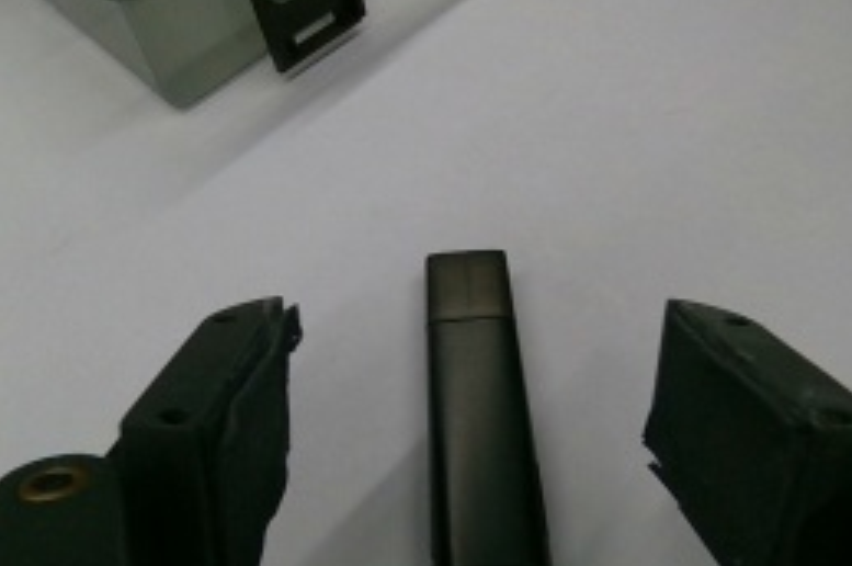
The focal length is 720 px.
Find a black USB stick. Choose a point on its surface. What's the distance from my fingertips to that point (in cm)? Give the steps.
Where the fingertips would meet: at (491, 365), depth ≈ 11.2 cm
Black USB stick: at (485, 419), depth ≈ 12.0 cm
Ahead = object depth − fingertip depth = 12.0 − 11.2 = 0.8 cm
Right of the fingertips ≈ 0.0 cm
Down from the fingertips ≈ 0.9 cm
Distance = √(ahead² + right² + down²) = √(0.8² + 0.0² + 0.9²) = 1.2 cm
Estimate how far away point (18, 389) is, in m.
0.138
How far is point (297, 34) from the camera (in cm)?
16.8
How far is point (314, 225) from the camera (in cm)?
15.3
